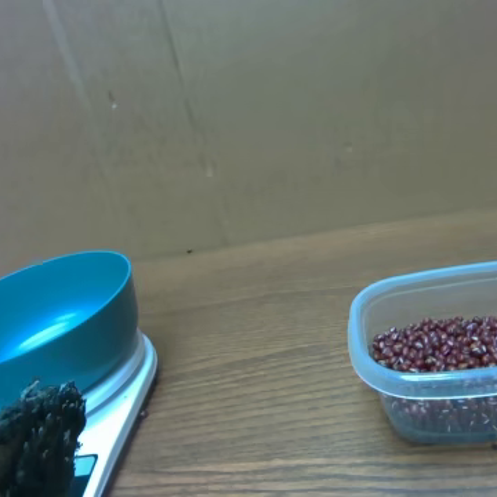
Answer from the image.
<question>Pushing it away from the image centre, which direction does the white scale at (116, 398) go: left or right?
1) right
2) left</question>
<answer>2</answer>
<question>Which side of the white scale at (116, 398) do I nudge, left or right, so it ends up farther from the middle of the image?
1) right
2) left</question>
<answer>1</answer>
